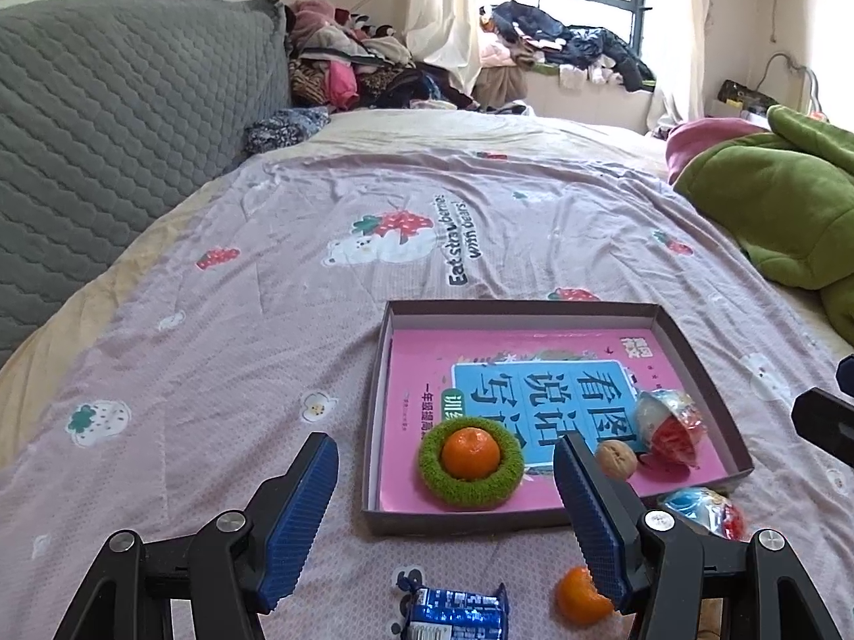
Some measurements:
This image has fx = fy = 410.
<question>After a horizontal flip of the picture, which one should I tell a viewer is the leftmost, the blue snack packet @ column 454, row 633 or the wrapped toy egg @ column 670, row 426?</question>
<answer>the wrapped toy egg</answer>
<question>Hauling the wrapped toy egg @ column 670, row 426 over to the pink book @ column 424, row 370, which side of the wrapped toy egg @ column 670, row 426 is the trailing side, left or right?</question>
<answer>right</answer>
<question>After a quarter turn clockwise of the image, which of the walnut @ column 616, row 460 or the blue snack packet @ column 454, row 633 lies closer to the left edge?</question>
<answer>the blue snack packet</answer>
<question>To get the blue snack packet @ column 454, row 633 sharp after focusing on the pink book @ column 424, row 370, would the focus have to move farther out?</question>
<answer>no</answer>
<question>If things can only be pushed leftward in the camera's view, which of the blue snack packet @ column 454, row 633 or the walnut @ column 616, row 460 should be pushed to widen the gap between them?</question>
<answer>the blue snack packet</answer>
